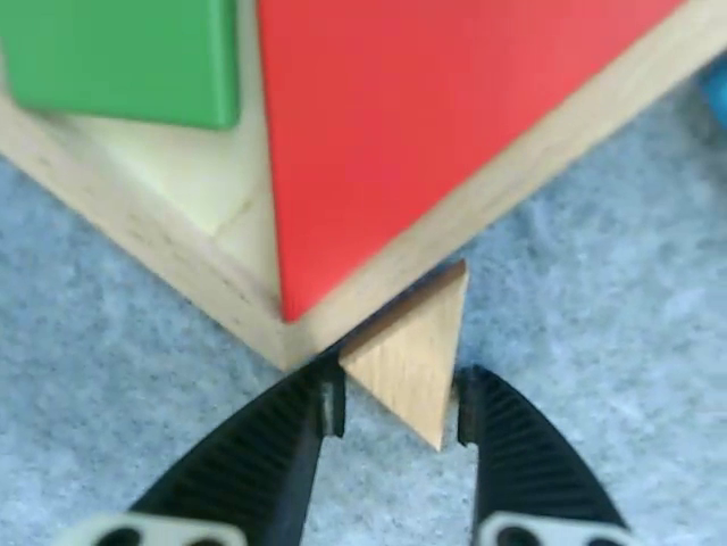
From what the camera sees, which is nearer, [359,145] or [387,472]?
[359,145]

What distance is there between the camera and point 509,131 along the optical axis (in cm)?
8.0

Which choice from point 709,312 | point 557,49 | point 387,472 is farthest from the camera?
point 387,472

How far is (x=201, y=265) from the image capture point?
0.317ft

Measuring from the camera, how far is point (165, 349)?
11.9 cm

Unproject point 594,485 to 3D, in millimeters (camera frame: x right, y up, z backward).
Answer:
(35, -34, -83)

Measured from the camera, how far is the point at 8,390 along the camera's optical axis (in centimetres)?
12.9

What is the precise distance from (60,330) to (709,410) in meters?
0.150

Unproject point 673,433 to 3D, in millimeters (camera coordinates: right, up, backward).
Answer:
(70, -38, -122)

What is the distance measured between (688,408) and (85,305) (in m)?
0.138

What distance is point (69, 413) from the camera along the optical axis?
131 millimetres

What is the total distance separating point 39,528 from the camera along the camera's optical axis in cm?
15.9

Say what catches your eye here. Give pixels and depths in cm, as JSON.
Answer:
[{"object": "red triangle", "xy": [432, 124], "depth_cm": 7.9}, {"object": "green square", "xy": [124, 58], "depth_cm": 7.7}, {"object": "tray", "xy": [170, 267], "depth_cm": 9.7}]

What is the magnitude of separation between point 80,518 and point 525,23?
0.575 feet

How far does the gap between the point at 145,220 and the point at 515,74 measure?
67mm

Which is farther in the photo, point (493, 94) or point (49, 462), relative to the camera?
point (49, 462)

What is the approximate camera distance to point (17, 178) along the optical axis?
9.9 centimetres

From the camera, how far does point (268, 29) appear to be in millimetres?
73
